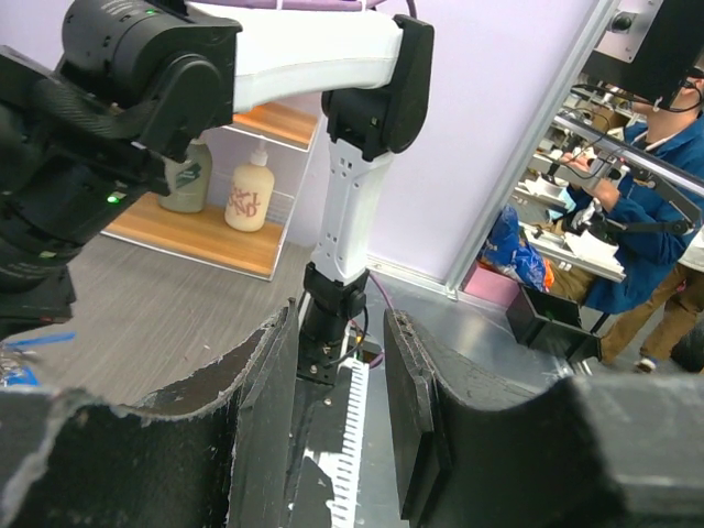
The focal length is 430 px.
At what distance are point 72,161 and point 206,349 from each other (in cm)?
41.6

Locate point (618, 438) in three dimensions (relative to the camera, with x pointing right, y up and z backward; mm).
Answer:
(20, -13, -32)

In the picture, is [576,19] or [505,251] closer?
[576,19]

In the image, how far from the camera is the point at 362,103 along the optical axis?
416 millimetres

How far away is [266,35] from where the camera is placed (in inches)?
10.12

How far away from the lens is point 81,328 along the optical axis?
54.6 centimetres

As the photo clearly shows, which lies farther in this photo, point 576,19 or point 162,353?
point 576,19

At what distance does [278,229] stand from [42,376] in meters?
0.50

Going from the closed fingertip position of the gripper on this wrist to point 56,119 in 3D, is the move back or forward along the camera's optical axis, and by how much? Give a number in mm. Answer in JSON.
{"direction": "forward", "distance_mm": 44}

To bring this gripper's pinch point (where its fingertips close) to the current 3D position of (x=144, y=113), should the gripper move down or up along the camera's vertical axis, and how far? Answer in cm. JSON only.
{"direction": "up", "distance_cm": 9.2}

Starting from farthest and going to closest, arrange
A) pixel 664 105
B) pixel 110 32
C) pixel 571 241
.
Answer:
pixel 571 241 → pixel 664 105 → pixel 110 32

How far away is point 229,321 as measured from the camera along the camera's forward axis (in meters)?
0.65

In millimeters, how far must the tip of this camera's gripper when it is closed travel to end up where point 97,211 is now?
165

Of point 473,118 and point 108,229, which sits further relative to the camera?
point 473,118

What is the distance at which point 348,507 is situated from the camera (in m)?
0.47

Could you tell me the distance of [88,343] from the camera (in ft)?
1.74

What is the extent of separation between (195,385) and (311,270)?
513 millimetres

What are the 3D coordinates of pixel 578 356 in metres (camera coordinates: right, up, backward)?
(0.453, -0.182, -0.863)

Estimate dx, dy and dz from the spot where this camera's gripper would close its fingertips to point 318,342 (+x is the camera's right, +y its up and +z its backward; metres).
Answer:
(-0.048, -0.095, -0.493)

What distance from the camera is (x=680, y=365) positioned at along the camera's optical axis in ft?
9.48

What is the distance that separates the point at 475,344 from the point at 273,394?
76.5cm

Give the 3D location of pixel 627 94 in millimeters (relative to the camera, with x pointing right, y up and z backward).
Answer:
(523, 328, -812)

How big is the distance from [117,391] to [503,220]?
70.9 cm

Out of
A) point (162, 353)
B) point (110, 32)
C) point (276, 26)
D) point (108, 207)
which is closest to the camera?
point (110, 32)

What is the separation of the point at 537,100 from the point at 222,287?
0.63m

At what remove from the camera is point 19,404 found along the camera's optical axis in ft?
0.11

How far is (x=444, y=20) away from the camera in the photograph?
0.71 metres
